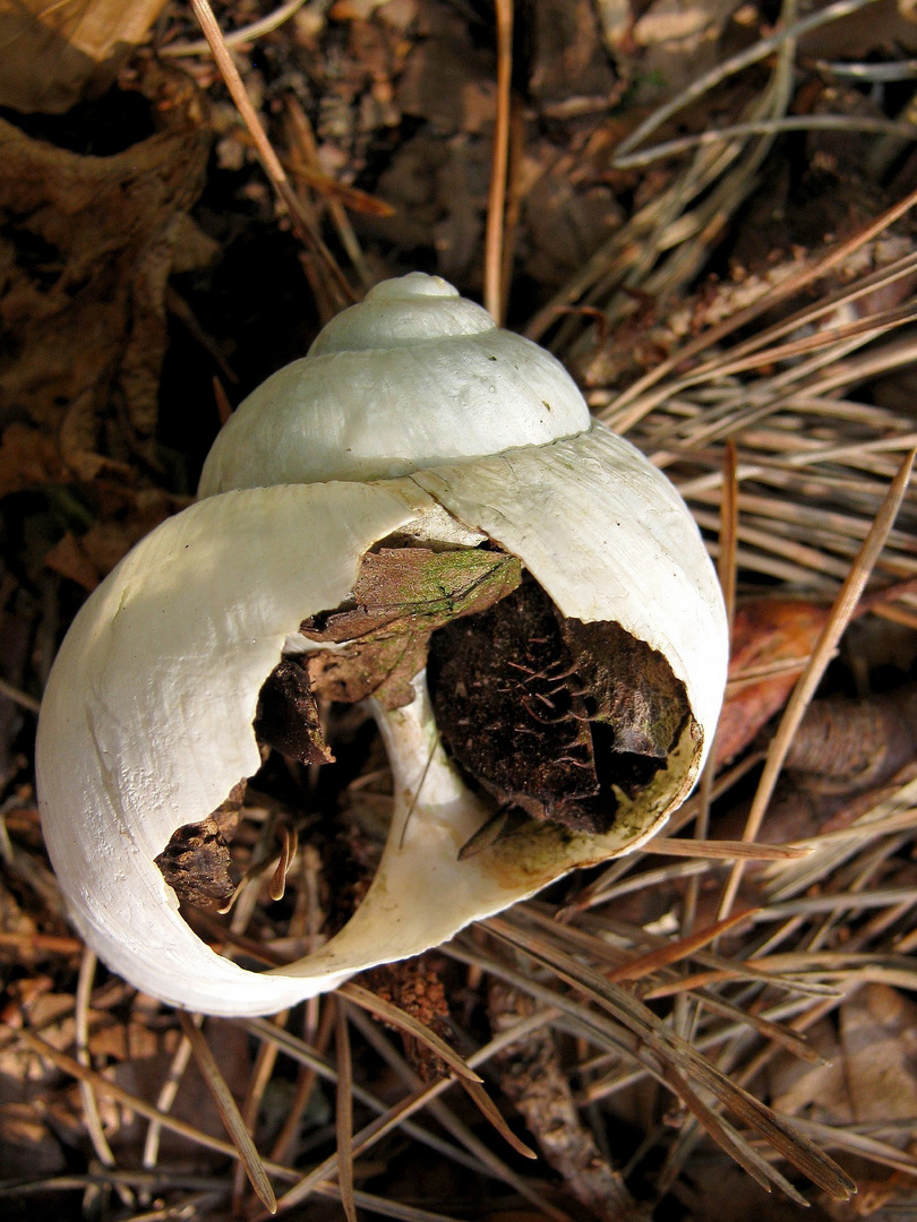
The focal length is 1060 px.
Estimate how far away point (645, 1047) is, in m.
0.07
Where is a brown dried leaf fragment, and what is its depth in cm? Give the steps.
Position in the image: (553, 707)
Edge pixels: (430, 642), (662, 764)
Size in pixels = √((662 - 430)² + (764 - 642)²) = 262 px
Physical size ≈ 1.5 cm
Distance from the camera = focal length · physical size / size in pixels = 1060 · 1.5 / 262 = 6.1 cm
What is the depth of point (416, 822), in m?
0.07
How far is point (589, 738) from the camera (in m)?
0.06
